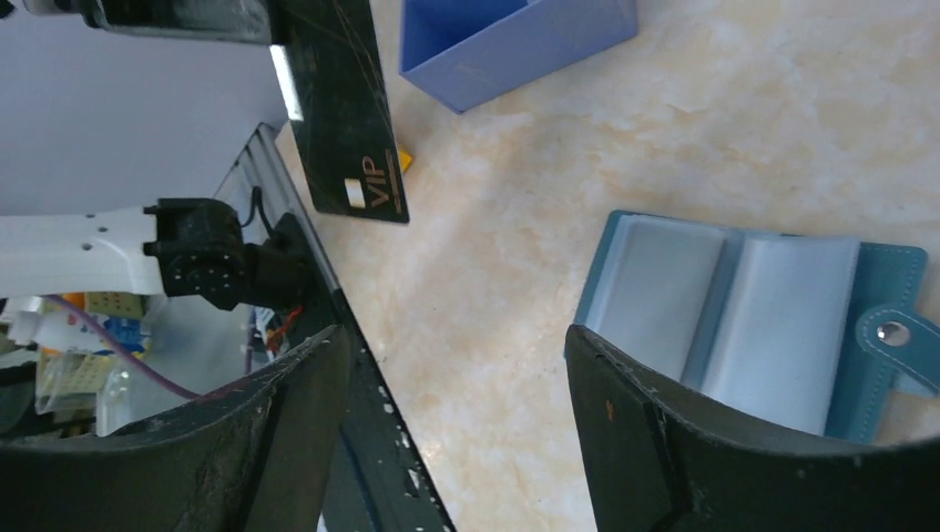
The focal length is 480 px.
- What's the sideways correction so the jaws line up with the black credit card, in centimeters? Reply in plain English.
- Seen from the wrist camera, the black credit card is offset from the fingertips by 4.5 cm left.
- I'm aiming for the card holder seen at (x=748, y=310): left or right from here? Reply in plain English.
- Relative to the gripper, the card holder seen at (x=748, y=310) is on the right.
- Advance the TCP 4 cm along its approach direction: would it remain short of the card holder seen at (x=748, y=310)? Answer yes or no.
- Yes
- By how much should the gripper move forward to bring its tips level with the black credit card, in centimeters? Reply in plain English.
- Ignoring sideways offset, the black credit card is ahead of the fingertips along the gripper's pointing direction by 7.9 cm.
